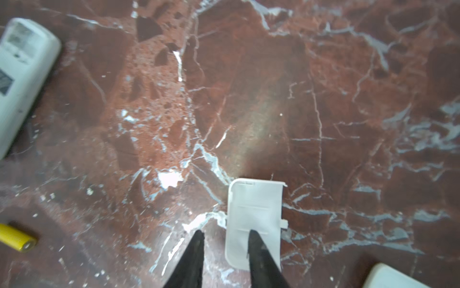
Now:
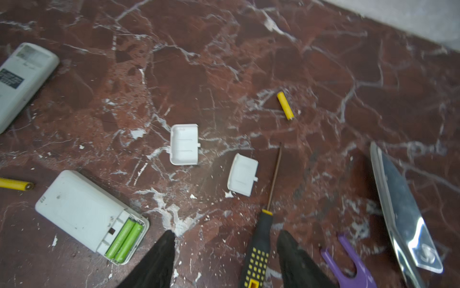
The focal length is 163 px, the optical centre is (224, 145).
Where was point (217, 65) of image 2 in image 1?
[334, 34]
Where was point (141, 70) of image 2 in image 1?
[176, 53]
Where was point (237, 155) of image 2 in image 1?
[379, 265]
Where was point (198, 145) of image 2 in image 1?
[283, 223]
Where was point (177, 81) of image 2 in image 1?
[243, 75]
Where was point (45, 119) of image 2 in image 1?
[47, 140]
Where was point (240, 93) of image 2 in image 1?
[391, 104]
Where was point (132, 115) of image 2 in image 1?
[161, 142]
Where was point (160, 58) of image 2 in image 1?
[211, 26]
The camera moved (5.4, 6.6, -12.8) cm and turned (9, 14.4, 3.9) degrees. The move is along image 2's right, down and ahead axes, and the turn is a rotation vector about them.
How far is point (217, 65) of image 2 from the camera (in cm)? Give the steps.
In image 1: (334, 34)
Lens distortion: small, but non-square pixels can throw off triangulation
Depth by eye: about 27.4 cm
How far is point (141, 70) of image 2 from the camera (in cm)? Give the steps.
In image 1: (176, 53)
Lens distortion: small, but non-square pixels can throw off triangulation
Depth by eye: about 26.4 cm
